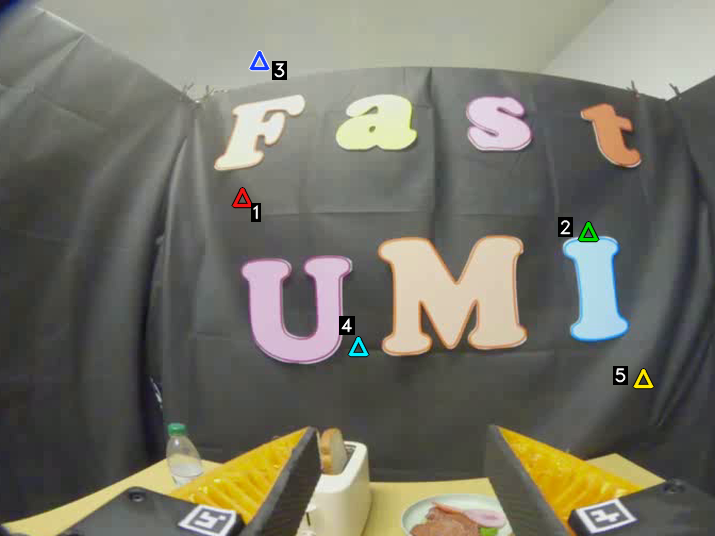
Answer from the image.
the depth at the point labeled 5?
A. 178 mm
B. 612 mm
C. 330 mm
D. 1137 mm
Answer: B.
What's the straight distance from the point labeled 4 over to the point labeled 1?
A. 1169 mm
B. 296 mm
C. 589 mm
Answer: C.
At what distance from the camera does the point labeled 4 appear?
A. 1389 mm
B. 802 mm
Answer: B.
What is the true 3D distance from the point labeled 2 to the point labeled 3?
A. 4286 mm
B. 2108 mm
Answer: B.
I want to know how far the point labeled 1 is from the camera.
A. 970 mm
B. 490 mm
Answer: A.
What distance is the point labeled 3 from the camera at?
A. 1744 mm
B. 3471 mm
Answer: A.
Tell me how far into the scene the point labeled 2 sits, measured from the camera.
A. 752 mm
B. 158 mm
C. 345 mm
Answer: A.
